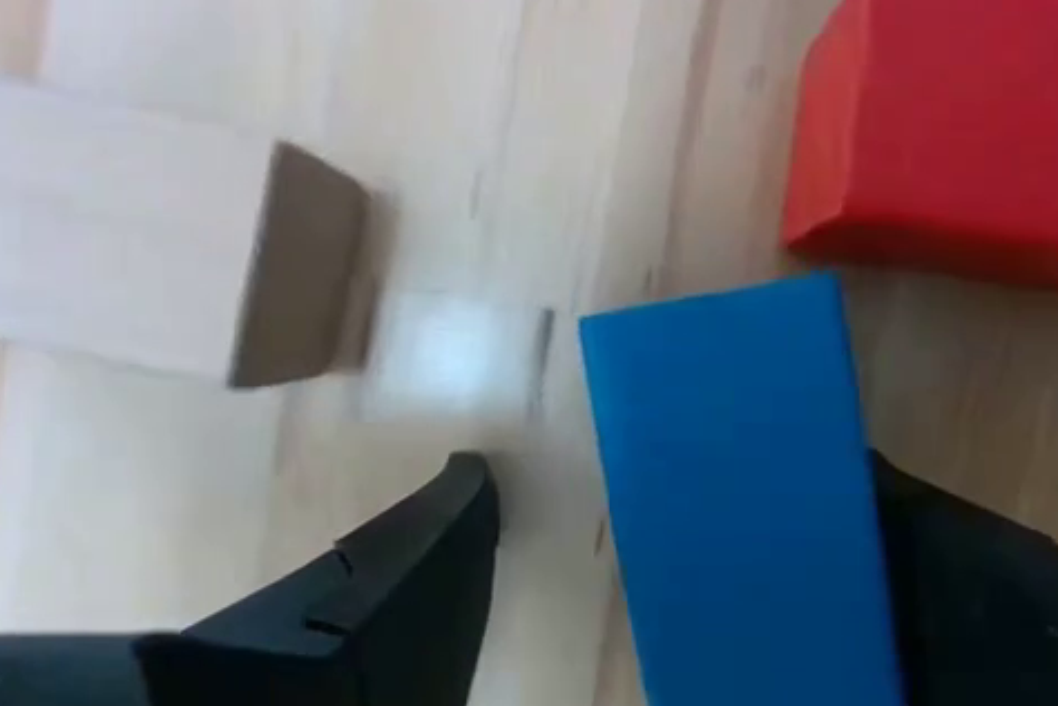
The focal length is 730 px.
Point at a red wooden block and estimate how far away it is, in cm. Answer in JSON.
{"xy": [1050, 126], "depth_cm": 6.8}
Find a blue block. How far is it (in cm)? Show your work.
Pixel: (717, 369)
Edges: (620, 558), (875, 515)
Size in pixels = √((875 − 620)² + (558 − 515)²) = 259 px
Actual size ≈ 2.7 cm
Distance = focal length × actual size / size in pixels = 730 × 2.7 / 259 = 7.6 cm
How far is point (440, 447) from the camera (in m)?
0.10
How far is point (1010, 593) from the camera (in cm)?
6.7
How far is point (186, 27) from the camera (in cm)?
9.6
